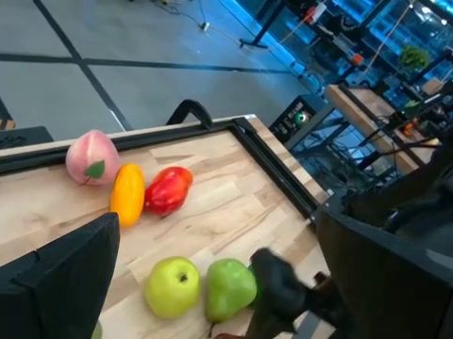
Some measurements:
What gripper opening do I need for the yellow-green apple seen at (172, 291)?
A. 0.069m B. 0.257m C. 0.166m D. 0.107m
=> A. 0.069m
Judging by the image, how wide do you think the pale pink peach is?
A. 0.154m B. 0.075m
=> B. 0.075m
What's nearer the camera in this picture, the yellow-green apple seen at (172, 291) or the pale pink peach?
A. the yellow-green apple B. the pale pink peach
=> A. the yellow-green apple
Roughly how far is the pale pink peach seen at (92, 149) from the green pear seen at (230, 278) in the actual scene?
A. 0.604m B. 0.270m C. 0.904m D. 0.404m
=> B. 0.270m
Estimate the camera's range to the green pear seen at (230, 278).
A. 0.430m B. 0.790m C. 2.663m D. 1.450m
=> A. 0.430m
